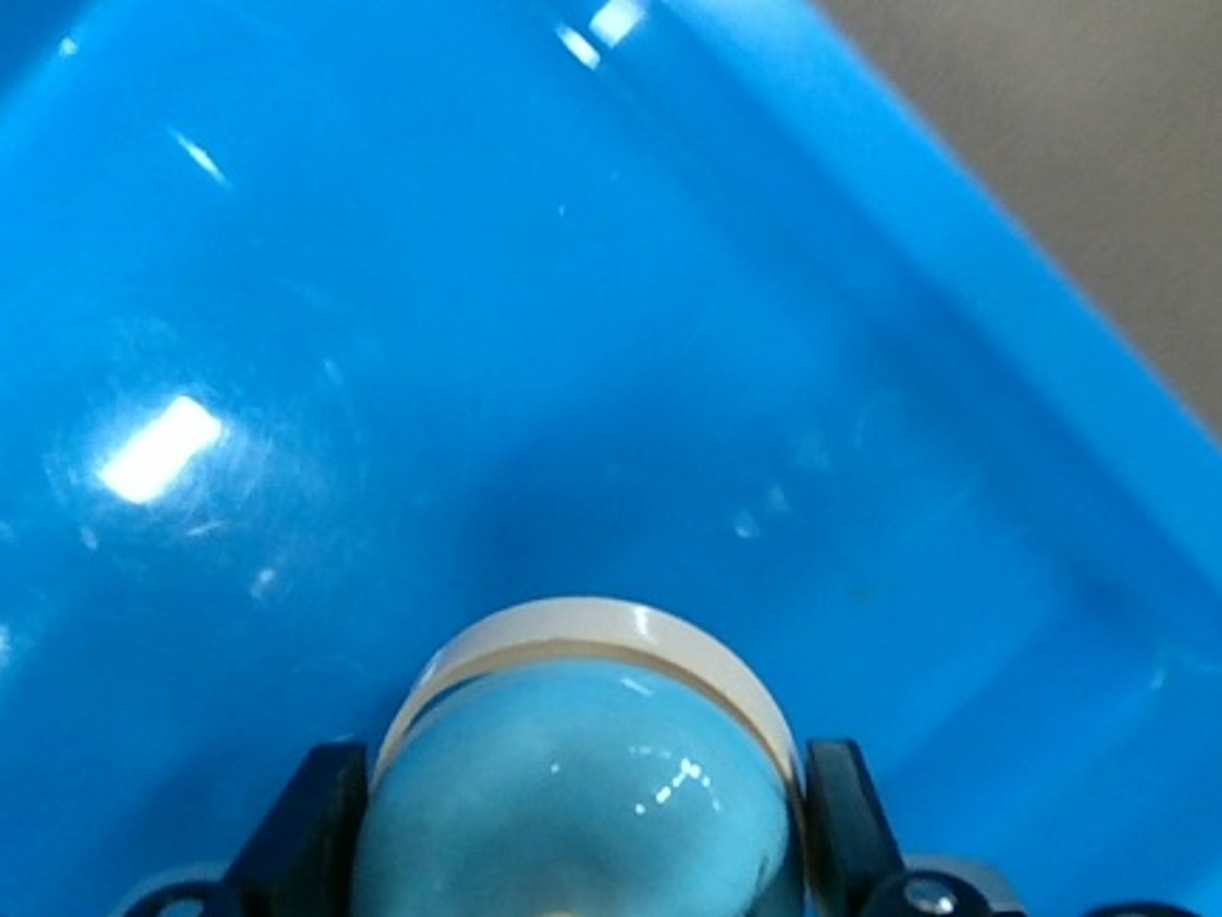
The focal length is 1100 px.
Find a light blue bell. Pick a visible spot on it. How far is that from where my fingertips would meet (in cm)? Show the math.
Where the fingertips would meet: pixel (581, 788), depth ≈ 16.4 cm
Light blue bell: pixel (581, 836), depth ≈ 12.4 cm
Ahead = object depth - fingertip depth = 12.4 - 16.4 = -4.0 cm
Right of the fingertips ≈ 0.3 cm
Down from the fingertips ≈ -0.9 cm
Total distance = sqrt(ahead^2 + right^2 + down^2) = sqrt((-4.0)^2 + 0.3^2 + (-0.9)^2) = 4.1 cm
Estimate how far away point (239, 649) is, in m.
0.196
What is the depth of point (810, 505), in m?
0.194
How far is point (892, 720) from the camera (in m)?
0.201
